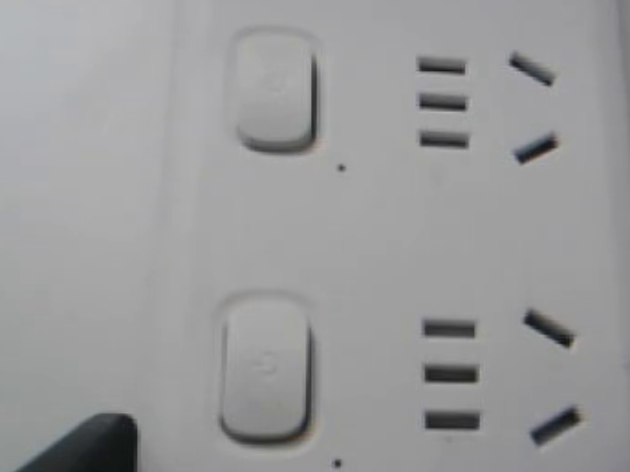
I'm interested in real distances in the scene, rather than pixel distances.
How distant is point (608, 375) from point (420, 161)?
0.133 feet

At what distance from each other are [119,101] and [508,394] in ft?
0.287

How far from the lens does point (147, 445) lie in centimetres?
11.6

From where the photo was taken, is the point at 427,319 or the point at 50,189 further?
the point at 50,189

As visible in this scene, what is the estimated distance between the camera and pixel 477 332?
122 mm

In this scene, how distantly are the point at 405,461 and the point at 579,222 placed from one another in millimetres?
44

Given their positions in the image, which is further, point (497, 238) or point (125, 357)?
point (125, 357)

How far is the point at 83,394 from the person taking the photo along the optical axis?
0.145 metres

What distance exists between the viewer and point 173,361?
119mm

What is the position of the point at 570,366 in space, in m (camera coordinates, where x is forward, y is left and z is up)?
(0.121, -0.035, -0.018)

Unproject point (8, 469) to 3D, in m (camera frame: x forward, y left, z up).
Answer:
(0.141, 0.046, -0.035)

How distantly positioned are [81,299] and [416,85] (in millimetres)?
64

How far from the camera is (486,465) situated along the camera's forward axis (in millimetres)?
115

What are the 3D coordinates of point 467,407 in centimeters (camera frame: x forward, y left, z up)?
(11.8, -2.0, -2.3)

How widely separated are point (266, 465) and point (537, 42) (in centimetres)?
7.7

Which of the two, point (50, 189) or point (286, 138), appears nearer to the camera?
point (286, 138)

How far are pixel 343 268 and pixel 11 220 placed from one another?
0.203 feet

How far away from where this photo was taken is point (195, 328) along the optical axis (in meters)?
0.121

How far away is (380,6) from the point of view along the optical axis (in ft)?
0.462

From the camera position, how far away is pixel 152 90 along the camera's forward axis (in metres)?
0.165

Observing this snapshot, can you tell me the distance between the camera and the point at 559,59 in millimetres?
140
